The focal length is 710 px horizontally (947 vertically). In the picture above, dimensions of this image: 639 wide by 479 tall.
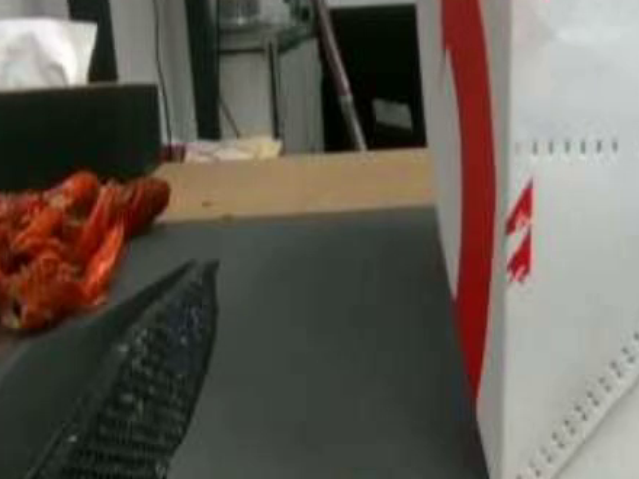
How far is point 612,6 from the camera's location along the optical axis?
0.589 feet

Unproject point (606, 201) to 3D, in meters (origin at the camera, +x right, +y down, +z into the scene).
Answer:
(0.082, -0.008, 0.190)

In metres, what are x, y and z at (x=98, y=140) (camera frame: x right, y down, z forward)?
(-0.221, -0.077, 0.784)

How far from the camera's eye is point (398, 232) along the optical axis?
0.525m

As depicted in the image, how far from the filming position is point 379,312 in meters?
0.396

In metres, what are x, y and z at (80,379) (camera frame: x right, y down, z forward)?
(-0.028, 0.013, 0.093)

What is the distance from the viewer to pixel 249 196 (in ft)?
2.330

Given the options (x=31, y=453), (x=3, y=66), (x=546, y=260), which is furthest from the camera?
(x=3, y=66)

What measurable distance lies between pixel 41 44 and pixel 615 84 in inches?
29.44

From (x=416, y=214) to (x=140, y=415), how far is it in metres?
0.479

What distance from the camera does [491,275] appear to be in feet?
0.704

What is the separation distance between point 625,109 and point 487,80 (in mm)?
43

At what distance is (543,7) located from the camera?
0.595ft

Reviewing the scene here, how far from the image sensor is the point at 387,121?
2.777 meters

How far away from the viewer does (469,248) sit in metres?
0.248

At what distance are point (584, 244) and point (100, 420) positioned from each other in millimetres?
145

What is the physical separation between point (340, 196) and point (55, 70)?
342 mm

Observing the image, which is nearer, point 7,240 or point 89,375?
point 89,375

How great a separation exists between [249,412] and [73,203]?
0.316 m

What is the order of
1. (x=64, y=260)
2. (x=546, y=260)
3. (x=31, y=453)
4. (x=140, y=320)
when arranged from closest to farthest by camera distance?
(x=31, y=453) < (x=140, y=320) < (x=546, y=260) < (x=64, y=260)

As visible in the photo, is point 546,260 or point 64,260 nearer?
point 546,260

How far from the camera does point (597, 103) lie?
0.606 feet
